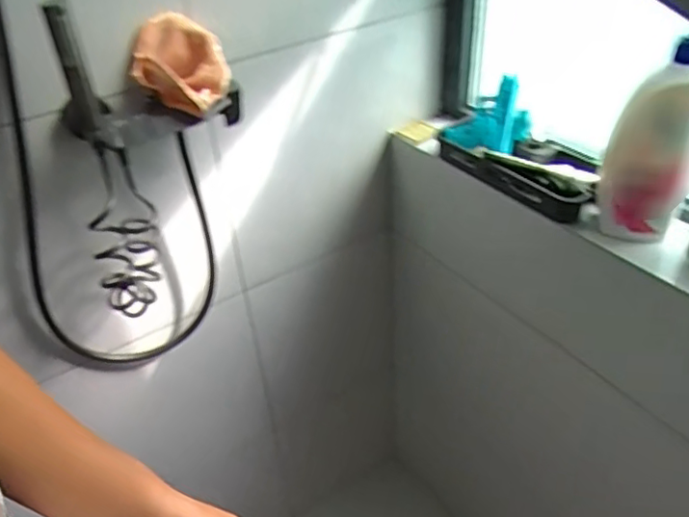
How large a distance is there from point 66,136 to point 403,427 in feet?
3.34

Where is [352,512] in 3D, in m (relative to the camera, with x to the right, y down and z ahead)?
(0.019, 0.636, 1.490)

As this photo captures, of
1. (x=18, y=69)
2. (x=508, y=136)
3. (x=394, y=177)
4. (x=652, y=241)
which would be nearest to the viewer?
(x=18, y=69)

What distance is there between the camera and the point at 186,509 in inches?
18.06

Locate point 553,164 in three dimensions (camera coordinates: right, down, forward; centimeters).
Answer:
(29.2, -13.2, 85.0)

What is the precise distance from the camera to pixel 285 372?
133.4 cm

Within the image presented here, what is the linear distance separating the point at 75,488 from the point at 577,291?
2.245 feet

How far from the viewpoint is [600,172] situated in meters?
0.85

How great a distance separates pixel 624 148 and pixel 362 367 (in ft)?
2.86

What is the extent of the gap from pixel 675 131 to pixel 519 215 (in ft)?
0.73

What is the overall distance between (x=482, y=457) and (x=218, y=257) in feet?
2.50

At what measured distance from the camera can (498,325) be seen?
106.6 cm

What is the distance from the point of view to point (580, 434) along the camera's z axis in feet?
3.42

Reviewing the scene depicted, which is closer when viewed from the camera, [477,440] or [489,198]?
[489,198]

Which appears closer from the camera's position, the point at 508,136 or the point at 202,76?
the point at 202,76

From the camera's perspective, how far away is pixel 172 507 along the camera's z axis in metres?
0.46

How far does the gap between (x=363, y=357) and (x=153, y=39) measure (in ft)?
3.00

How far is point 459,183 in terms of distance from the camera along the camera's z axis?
98.1 cm

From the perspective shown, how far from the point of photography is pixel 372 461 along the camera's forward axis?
1521mm

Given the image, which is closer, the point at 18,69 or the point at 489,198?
the point at 18,69

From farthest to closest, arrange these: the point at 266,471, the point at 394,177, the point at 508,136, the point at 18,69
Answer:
the point at 266,471 > the point at 394,177 > the point at 508,136 > the point at 18,69

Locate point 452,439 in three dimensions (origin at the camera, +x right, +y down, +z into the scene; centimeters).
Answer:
(24.5, 41.3, 136.8)

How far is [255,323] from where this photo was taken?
1193mm
